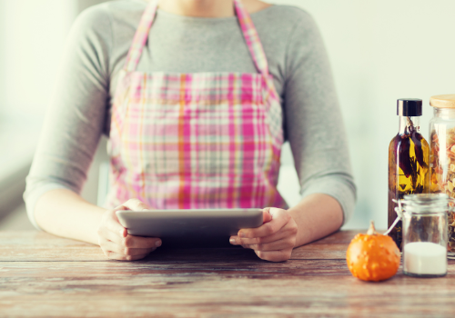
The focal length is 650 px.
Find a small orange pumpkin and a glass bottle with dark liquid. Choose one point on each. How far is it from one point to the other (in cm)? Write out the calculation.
Small orange pumpkin: pixel (372, 256), depth ≈ 95.0 cm
Glass bottle with dark liquid: pixel (408, 162), depth ≈ 103.1 cm
Gap in the image plane ≈ 15.8 cm
Depth gap = 103.1 - 95.0 = 8.1 cm
Distance = √(gap in the image plane² + depth gap²) = √(15.8² + 8.1²) = 17.8 cm
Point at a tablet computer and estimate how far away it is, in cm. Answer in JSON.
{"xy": [189, 223], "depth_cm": 97.2}
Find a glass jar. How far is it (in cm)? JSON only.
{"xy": [425, 234], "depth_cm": 98.0}
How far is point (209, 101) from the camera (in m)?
1.387
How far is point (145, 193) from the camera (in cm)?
139.2
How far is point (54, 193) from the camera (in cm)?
129.6
